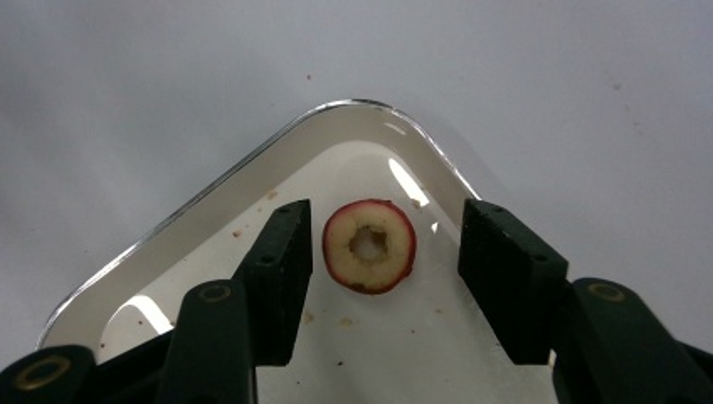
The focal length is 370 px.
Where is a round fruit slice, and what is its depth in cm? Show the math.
Location: (370, 234)
Endpoints: (369, 199), (369, 293)
Span in the image = 293 - 199 = 94 px
True span ≈ 2.8 cm
Distance = focal length × true span / span in the image = 370 × 2.8 / 94 = 11.0 cm
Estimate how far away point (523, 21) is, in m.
0.133
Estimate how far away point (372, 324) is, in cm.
12.4
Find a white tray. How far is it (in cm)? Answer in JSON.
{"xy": [397, 347], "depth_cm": 12.3}
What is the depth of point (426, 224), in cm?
12.6
